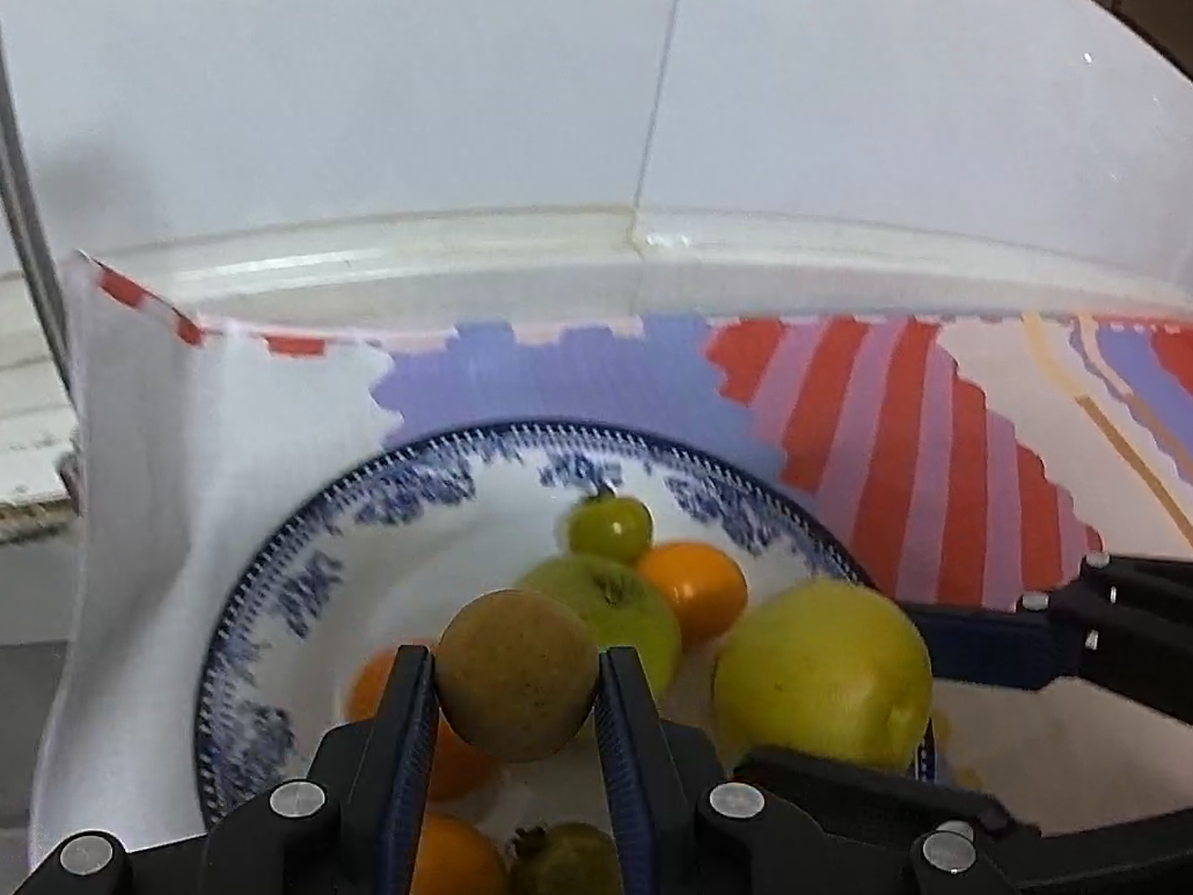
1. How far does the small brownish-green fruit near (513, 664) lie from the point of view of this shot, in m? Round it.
about 0.10 m
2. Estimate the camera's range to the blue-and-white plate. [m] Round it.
about 0.24 m
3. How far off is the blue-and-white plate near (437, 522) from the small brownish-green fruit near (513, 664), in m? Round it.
about 0.14 m
